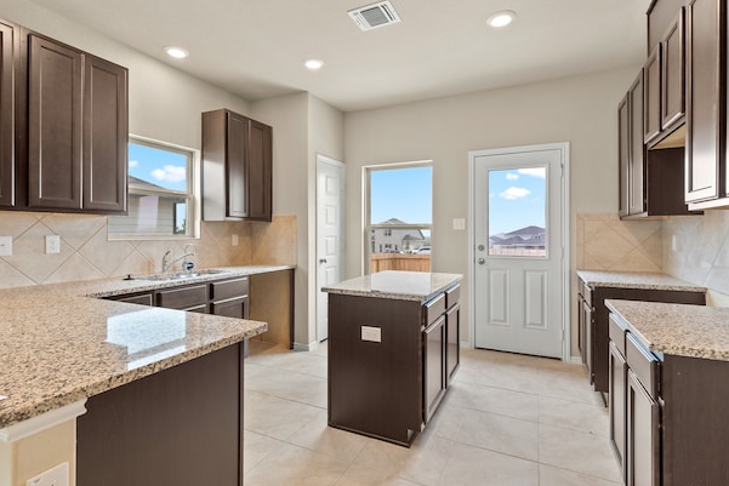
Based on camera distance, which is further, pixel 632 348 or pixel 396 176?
pixel 396 176

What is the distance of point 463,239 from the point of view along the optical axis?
4.16 metres

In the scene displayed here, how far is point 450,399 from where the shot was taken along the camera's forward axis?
2.86 m

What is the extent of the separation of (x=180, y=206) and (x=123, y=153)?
3.48 feet

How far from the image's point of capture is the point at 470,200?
4.11 metres

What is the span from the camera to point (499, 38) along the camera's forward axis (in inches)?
118

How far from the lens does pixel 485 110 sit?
13.4 ft

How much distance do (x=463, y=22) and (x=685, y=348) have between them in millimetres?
2482

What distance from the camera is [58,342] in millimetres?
1119

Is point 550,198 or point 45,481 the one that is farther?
point 550,198

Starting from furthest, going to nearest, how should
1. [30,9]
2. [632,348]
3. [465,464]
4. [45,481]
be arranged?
[30,9] > [465,464] > [632,348] > [45,481]

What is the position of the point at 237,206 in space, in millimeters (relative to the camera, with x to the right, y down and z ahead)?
(-1275, -364, 3798)

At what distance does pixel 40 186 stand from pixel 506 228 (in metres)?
3.81

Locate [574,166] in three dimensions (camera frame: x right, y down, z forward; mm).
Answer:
(2015, -735, 3723)

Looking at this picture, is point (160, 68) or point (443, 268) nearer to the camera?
point (160, 68)

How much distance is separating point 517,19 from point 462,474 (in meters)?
2.95

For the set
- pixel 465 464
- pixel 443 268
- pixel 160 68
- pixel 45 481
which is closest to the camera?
pixel 45 481

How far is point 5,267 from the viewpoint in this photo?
2.36 meters

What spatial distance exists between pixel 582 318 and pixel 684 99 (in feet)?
6.58

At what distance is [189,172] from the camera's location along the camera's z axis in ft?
12.3

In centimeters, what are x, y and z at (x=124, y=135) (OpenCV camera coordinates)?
(-170, -76, 267)

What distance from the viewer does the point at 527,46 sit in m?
3.15

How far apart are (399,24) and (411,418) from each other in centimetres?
268
